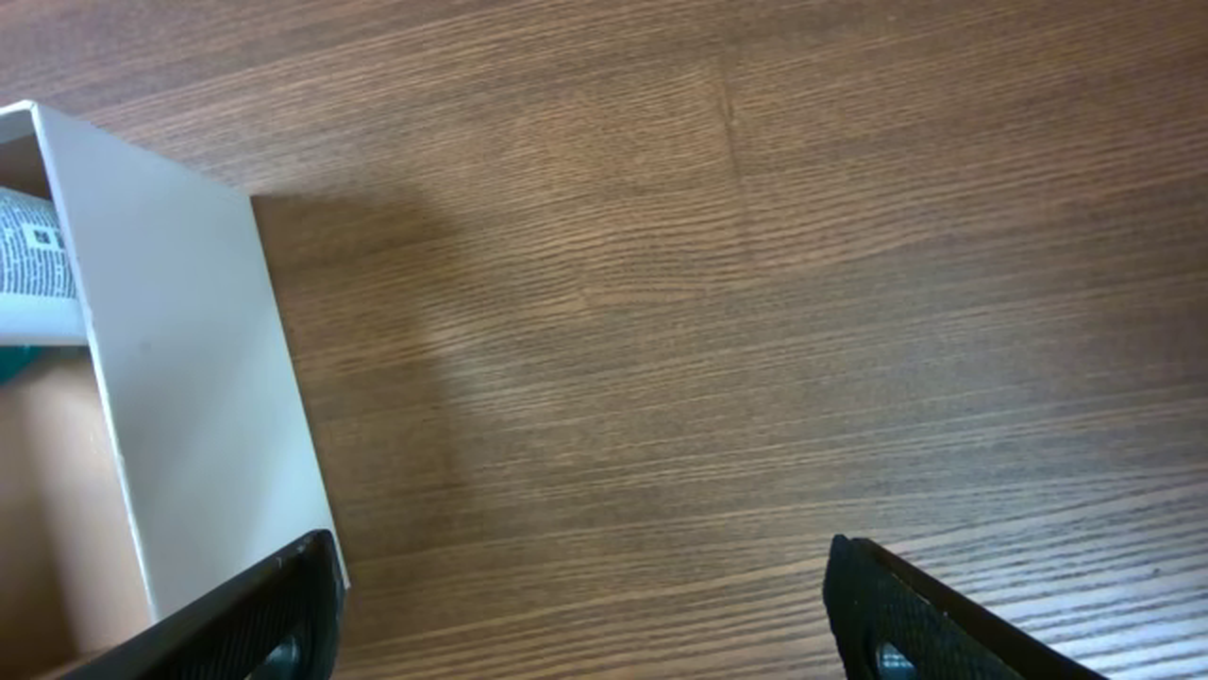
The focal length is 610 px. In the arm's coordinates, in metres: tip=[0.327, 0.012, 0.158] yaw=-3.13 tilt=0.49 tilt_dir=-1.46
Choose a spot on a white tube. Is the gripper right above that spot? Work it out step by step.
White tube: pixel (40, 303)
Going straight down, the gripper lands at: (619, 444)
Error right in the image ≈ -0.185 m
Error up in the image ≈ 0.050 m
Image right, in the arm's axes = (cos(yaw), sin(yaw)) = (cos(-3.13), sin(-3.13)) = (-1.000, -0.012)
Image up, in the arm's axes = (-sin(yaw), cos(yaw)) = (0.012, -1.000)
Move = error right × image right + error up × image up = -0.185 × (-1.000, -0.012) + 0.050 × (0.012, -1.000) = (0.186, -0.048) m
New position = tip + move = (0.327, 0.012) + (0.186, -0.048) = (0.513, -0.036) m
Length of the move = √(0.186² + (-0.048)²) = 0.192 m
Lined up (within 0.02 m)? 0.192 ≥ 0.02, so no
